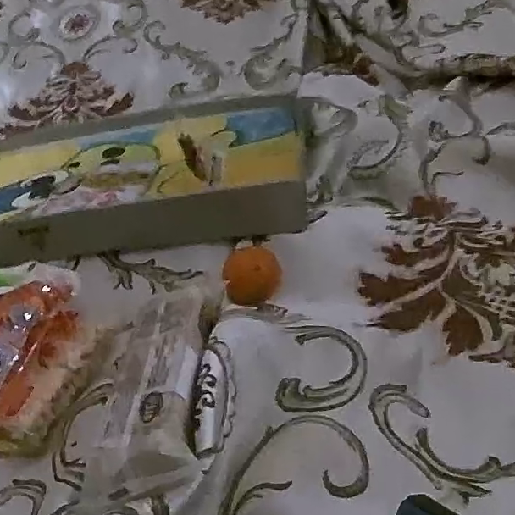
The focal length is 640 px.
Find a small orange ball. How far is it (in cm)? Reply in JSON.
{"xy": [251, 274], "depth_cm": 35.5}
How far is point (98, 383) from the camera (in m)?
0.323
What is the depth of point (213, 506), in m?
0.240
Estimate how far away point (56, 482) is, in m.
0.263
